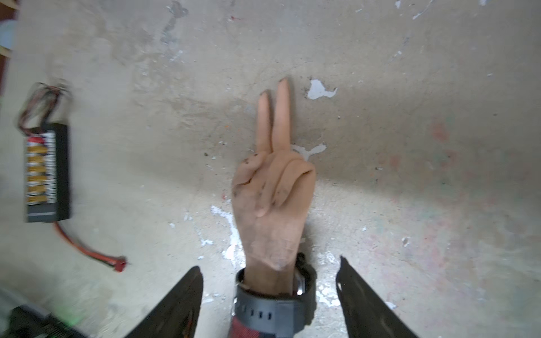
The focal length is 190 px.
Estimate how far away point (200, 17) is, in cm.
25.3
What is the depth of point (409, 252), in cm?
18.6
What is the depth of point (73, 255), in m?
0.29
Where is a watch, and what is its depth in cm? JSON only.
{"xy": [279, 315], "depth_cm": 13.9}
